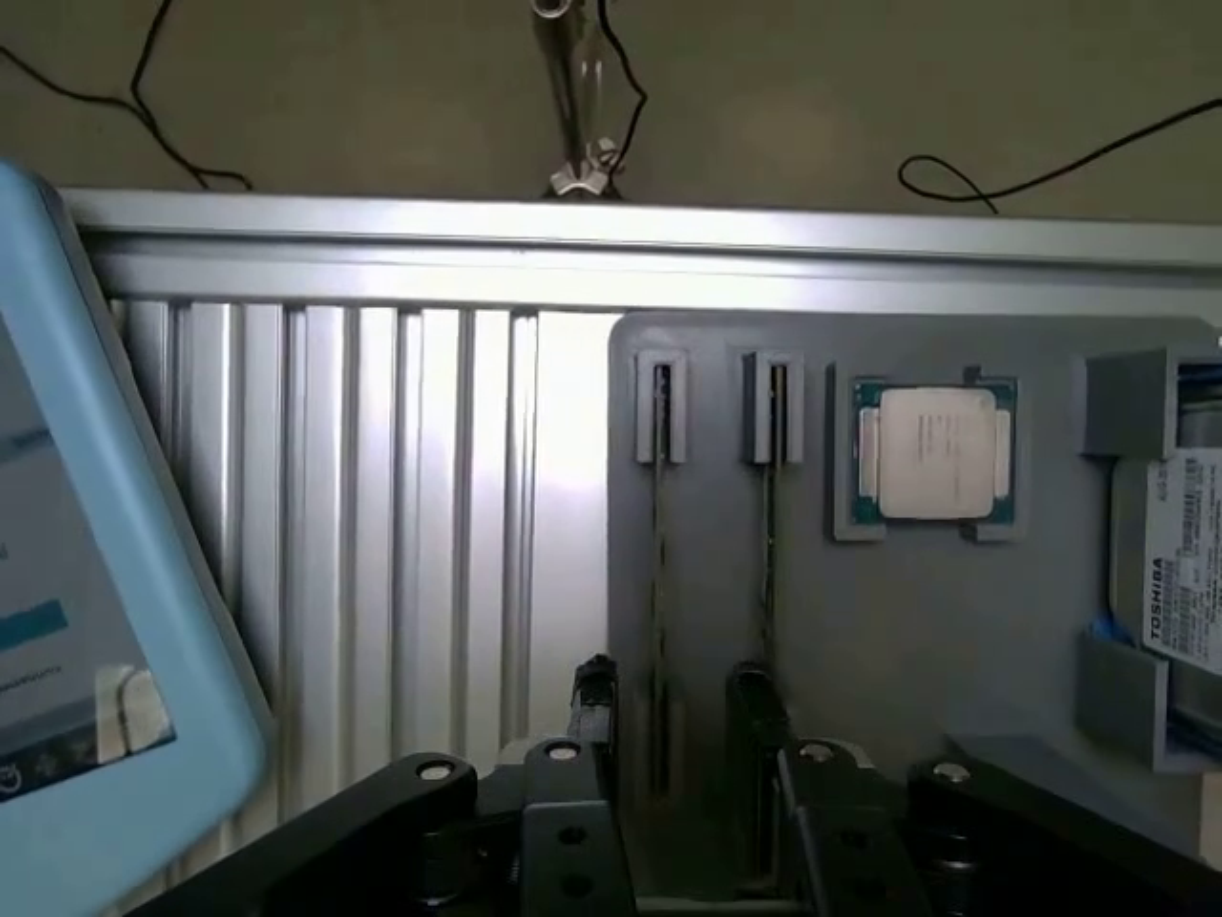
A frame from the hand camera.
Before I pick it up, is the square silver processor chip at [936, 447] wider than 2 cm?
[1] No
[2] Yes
[2]
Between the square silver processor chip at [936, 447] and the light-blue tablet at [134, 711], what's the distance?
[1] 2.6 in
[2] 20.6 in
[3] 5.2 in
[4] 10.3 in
[4]
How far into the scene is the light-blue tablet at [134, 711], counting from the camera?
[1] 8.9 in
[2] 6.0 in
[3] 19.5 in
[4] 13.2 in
[1]
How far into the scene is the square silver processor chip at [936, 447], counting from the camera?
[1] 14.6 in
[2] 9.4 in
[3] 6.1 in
[2]
